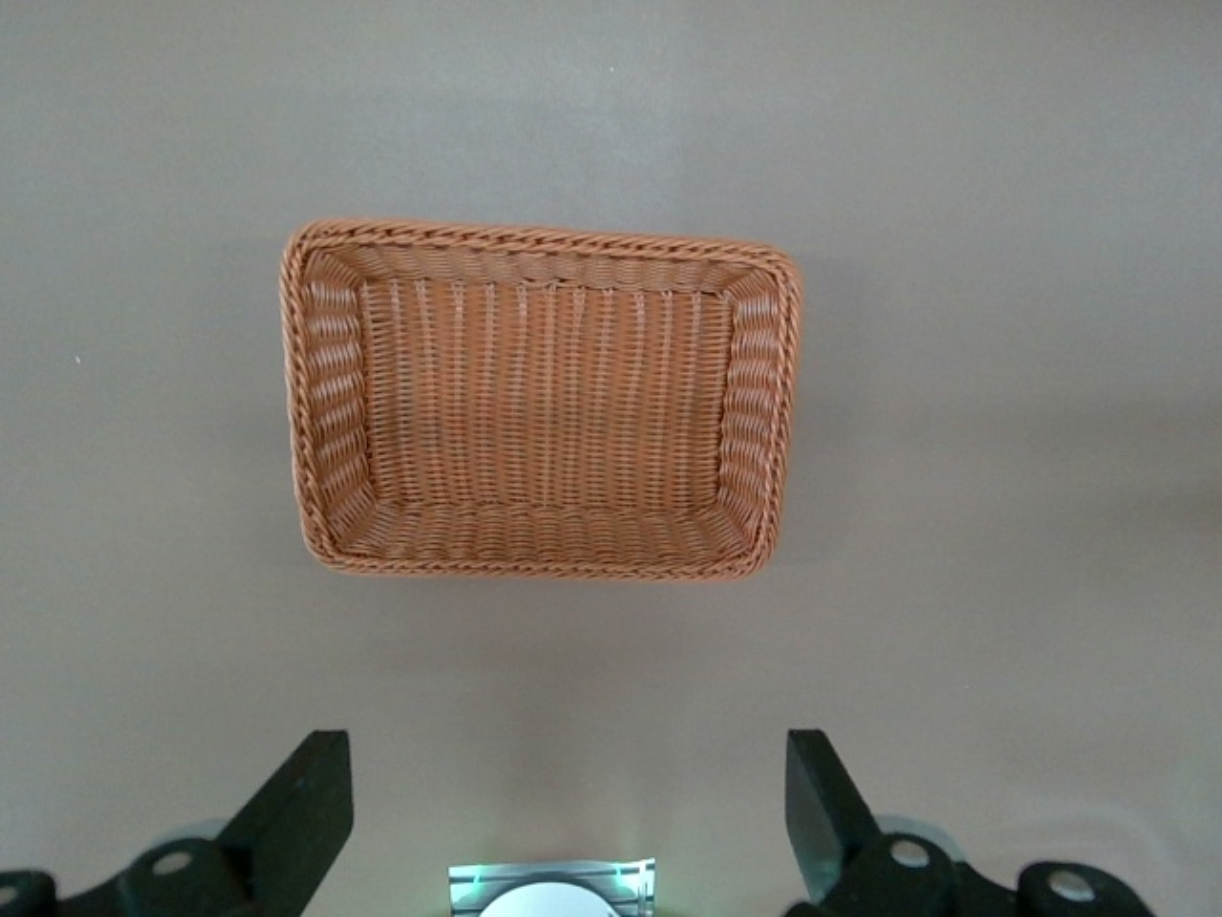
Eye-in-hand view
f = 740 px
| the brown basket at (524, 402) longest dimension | 0.343 meters |
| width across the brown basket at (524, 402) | 0.239 meters |
